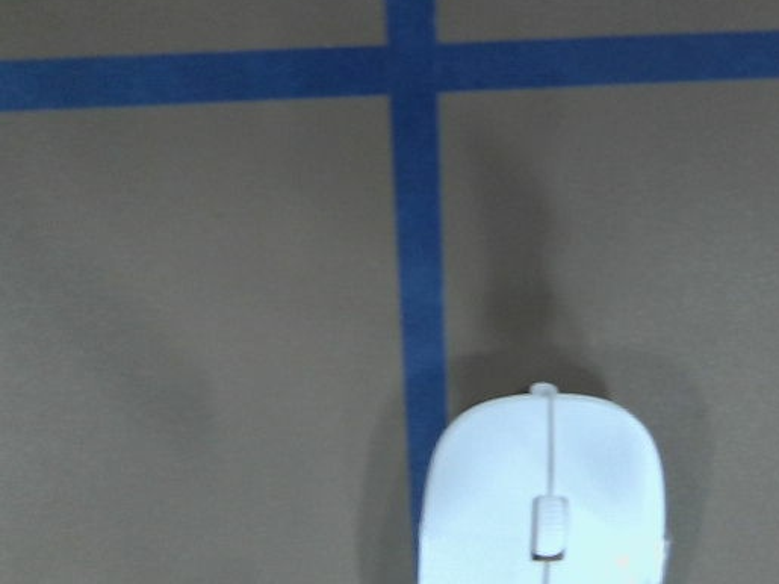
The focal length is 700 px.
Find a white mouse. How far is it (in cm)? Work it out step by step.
Position in the image: (546, 493)
Endpoints: (427, 483), (663, 483)
Size in pixels = 663 - 427 = 236 px
Real size ≈ 5.5 cm
Depth = focal length · real size / size in pixels = 700 · 5.5 / 236 = 16.3 cm
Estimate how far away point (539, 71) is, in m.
0.15
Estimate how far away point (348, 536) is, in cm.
18.0
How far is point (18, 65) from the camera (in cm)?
13.7
